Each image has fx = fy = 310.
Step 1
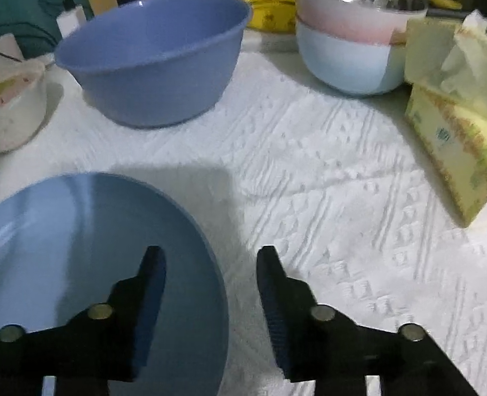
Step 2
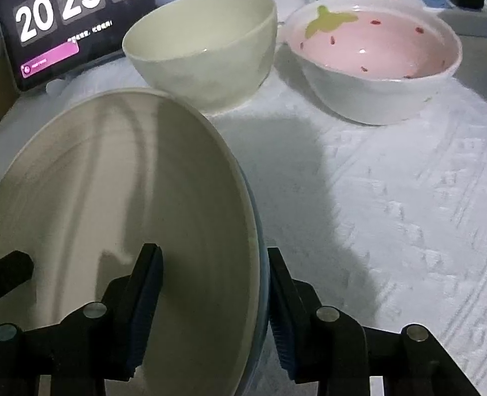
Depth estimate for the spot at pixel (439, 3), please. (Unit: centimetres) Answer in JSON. {"answer_cm": 22.9}
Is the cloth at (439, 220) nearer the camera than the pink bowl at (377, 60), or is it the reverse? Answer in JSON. {"answer": "cloth"}
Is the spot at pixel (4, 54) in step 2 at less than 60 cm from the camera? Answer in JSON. {"answer": true}
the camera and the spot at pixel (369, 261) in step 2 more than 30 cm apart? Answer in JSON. {"answer": false}
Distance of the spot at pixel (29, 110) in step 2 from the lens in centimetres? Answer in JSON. {"answer_cm": 30.4}
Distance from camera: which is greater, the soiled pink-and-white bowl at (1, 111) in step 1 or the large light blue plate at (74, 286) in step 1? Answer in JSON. {"answer": "soiled pink-and-white bowl"}
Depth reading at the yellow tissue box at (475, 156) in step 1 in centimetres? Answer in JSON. {"answer_cm": 15.1}
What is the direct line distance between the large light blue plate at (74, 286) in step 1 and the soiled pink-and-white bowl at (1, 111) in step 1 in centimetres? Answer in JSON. {"answer_cm": 16.6}
